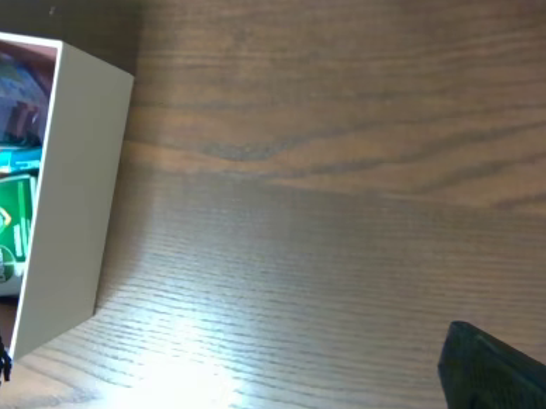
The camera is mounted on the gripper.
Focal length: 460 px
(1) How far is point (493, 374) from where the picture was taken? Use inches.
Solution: 3.3 inches from the camera.
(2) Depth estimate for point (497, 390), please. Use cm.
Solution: The depth is 8.4 centimeters.
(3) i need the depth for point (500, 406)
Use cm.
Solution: 8.4 centimeters or so.
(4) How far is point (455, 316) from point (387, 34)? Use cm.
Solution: It's about 18.4 centimeters.
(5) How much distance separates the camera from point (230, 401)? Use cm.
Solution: 32.9 centimeters or so.
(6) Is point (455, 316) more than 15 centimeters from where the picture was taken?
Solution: yes
